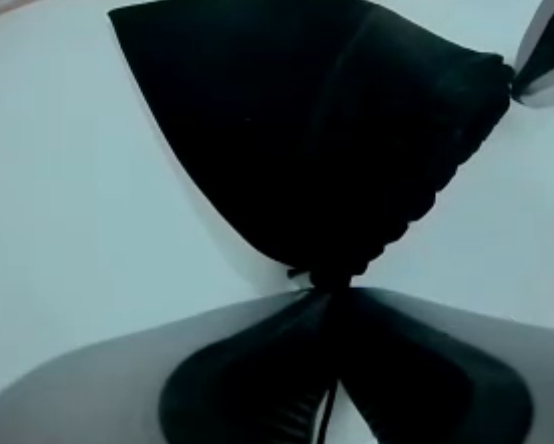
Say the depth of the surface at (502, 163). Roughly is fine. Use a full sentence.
From the look of it, the surface at (502, 163) is 6 inches from the camera.

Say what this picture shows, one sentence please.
A dark, roughly triangular piece of what looks like fabric with one scalloped edge lies on a pale surface, with the dark and grey gripper fingers at the bottom of the frame.

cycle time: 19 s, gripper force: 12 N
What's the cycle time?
The cycle time is 19 s.

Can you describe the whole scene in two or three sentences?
A black, fabric-like item with a gathered or wavy edge on its right side is spread over a plain pale surface. Its lower tip is right where the gripper's two fingers meet at the bottom of the view. Another dark and grey shape is partly visible at the right edge near the top.

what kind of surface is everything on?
A plain, pale bluish-white surface.

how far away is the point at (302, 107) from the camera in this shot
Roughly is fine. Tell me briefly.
The point at (302, 107) sits 7 inches from the camera.

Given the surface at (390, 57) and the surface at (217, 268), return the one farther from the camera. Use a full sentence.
Of the two, the surface at (390, 57) and the surface at (217, 268), the farther is the surface at (390, 57).

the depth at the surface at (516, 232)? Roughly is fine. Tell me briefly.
The surface at (516, 232) sits 5 inches from the camera.

